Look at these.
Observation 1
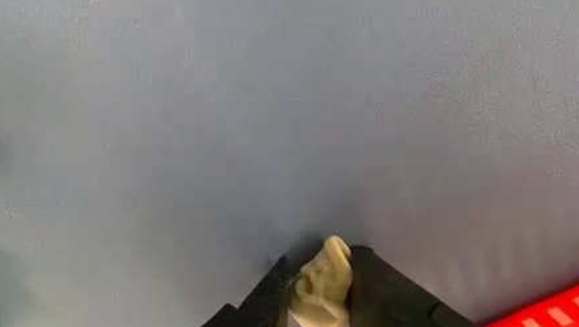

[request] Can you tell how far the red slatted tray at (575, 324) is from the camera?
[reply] about 10.7 centimeters
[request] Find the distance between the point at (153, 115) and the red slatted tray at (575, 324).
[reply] about 11.2 centimeters
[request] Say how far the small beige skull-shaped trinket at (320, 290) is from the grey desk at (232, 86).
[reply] about 4.8 centimeters
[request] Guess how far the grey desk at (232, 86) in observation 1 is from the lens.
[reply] about 8.5 centimeters
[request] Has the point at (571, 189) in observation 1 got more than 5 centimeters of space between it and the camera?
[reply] yep
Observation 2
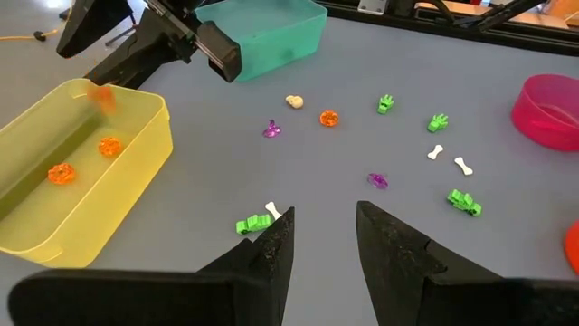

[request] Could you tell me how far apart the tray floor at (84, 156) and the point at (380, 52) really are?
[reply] about 47.3 centimeters
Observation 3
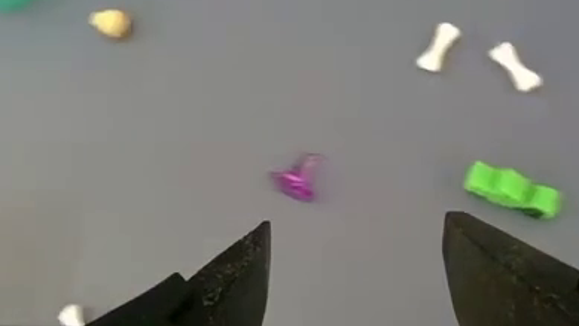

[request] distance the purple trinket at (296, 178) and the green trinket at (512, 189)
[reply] about 9.2 centimeters
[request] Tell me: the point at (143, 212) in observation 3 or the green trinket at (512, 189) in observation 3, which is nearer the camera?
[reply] the green trinket at (512, 189) in observation 3
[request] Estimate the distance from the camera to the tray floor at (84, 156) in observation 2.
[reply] about 34.0 centimeters
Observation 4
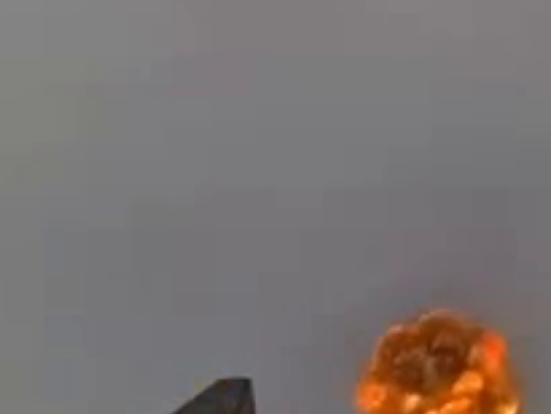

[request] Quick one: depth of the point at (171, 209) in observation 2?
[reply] about 30.5 centimeters
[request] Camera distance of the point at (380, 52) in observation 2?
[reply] about 51.0 centimeters
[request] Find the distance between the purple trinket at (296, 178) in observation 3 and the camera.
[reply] about 22.3 centimeters
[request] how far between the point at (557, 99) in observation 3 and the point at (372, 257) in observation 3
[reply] about 10.4 centimeters
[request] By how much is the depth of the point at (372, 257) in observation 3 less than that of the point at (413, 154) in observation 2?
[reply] 16.0 centimeters
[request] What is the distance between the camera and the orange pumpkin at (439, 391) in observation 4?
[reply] about 12.5 centimeters
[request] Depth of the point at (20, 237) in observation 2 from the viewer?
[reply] about 27.7 centimeters
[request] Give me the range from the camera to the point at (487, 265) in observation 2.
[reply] about 27.9 centimeters
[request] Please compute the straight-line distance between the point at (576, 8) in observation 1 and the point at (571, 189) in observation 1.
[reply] about 4.3 centimeters
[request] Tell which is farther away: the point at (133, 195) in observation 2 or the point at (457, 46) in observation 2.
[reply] the point at (457, 46) in observation 2
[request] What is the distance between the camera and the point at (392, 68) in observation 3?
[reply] about 23.1 centimeters
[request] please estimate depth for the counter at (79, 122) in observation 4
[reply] about 12.5 centimeters
